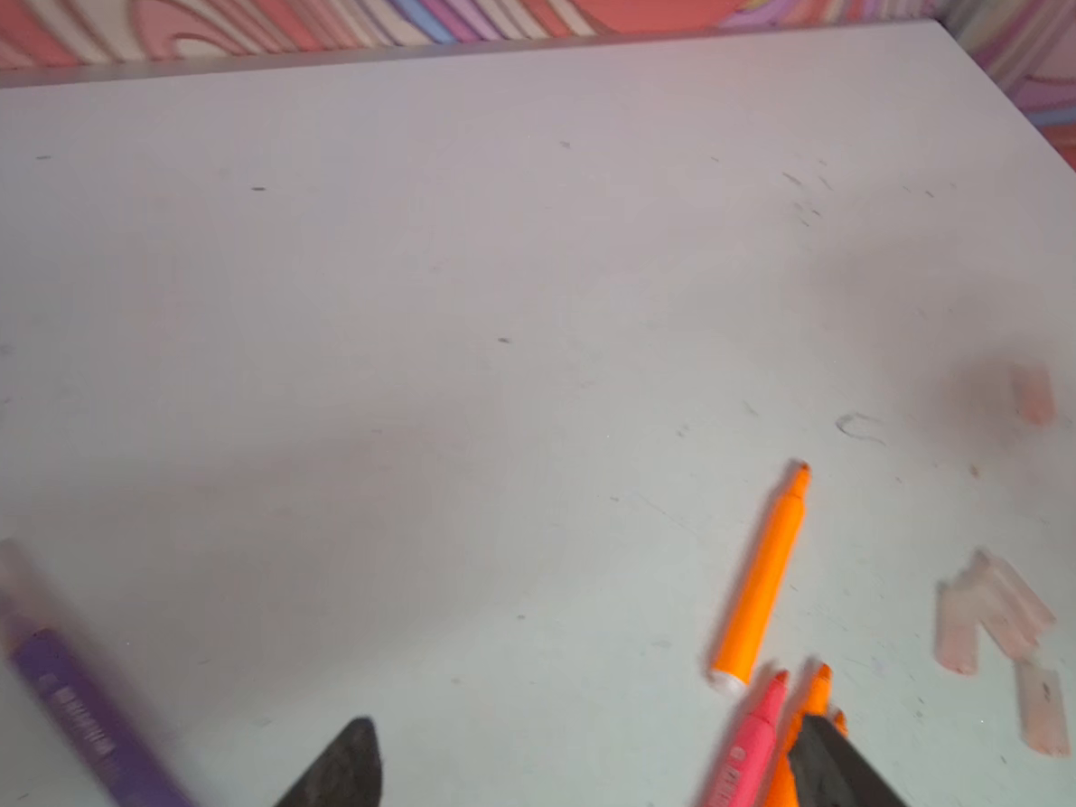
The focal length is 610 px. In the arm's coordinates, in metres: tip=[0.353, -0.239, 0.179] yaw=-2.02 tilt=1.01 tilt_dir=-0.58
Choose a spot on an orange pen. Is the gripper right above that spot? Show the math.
Orange pen: pixel (740, 644)
Where the gripper would land: (489, 785)
Error right in the picture ≈ 0.108 m
Error up in the picture ≈ 0.051 m
Picture right, in the arm's axes = (cos(yaw), sin(yaw)) = (cos(-2.02), sin(-2.02)) = (-0.434, -0.901)
Picture up, in the arm's axes = (-sin(yaw), cos(yaw)) = (0.901, -0.434)
Move = error right × picture right + error up × picture up = 0.108 × (-0.434, -0.901) + 0.051 × (0.901, -0.434) = (-0.001, -0.119) m
Target = tip + move = (0.353, -0.239) + (-0.001, -0.119) = (0.352, -0.358) m
Length of the move = √((-0.001)² + (-0.119)²) = 0.119 m
Lined up (within 0.02 m)? 0.119 ≥ 0.02, so no
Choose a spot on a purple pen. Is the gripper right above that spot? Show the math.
Purple pen: pixel (5, 585)
Where the gripper would land: (489, 785)
Error right in the picture ≈ -0.188 m
Error up in the picture ≈ 0.063 m
Picture right, in the arm's axes = (cos(yaw), sin(yaw)) = (cos(-2.02), sin(-2.02)) = (-0.434, -0.901)
Picture up, in the arm's axes = (-sin(yaw), cos(yaw)) = (0.901, -0.434)
Move = error right × picture right + error up × picture up = -0.188 × (-0.434, -0.901) + 0.063 × (0.901, -0.434) = (0.138, 0.142) m
Target = tip + move = (0.353, -0.239) + (0.138, 0.142) = (0.491, -0.097) m
Length of the move = √(0.138² + 0.142²) = 0.198 m
Lined up (within 0.02 m)? 0.198 ≥ 0.02, so no
